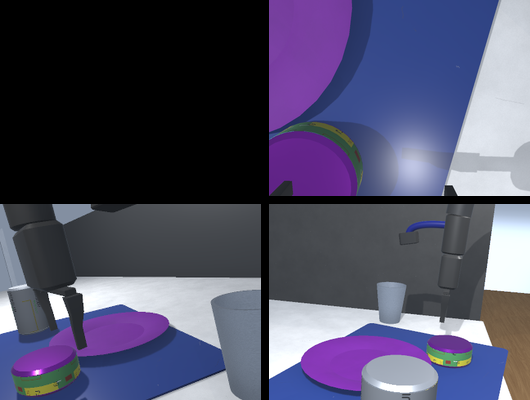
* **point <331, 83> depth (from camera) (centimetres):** 21
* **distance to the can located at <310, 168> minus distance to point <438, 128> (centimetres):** -3
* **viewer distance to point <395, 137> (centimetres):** 21
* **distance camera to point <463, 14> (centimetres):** 19
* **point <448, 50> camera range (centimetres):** 20
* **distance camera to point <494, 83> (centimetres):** 21
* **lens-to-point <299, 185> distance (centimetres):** 18
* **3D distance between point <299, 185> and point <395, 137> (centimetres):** 8
